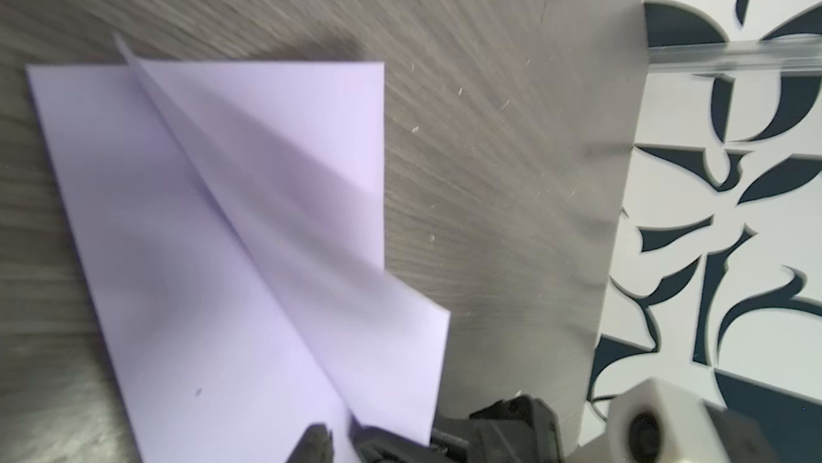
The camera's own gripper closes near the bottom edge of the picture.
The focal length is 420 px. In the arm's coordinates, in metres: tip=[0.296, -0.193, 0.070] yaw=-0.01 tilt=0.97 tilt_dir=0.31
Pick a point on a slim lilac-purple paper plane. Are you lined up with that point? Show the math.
Slim lilac-purple paper plane: at (218, 163)
Where the gripper would land, going straight down: (239, 368)
Gap right in the image: about -0.002 m
Gap up in the image: about 0.059 m
Image right, in the arm's axes = (cos(yaw), sin(yaw)) = (cos(-0.01), sin(-0.01)) = (1.000, -0.010)
Image up, in the arm's axes = (-sin(yaw), cos(yaw)) = (0.010, 1.000)
Move = gap right * image right + gap up * image up = -0.002 * (1.000, -0.010) + 0.059 * (0.010, 1.000) = (-0.001, 0.059) m
Target = tip + move = (0.296, -0.193) + (-0.001, 0.059) = (0.295, -0.134) m
Length of the move = sqrt((-0.001)^2 + 0.059^2) = 0.059 m
Lined up (within 0.02 m)? 0.059 >= 0.02, so no
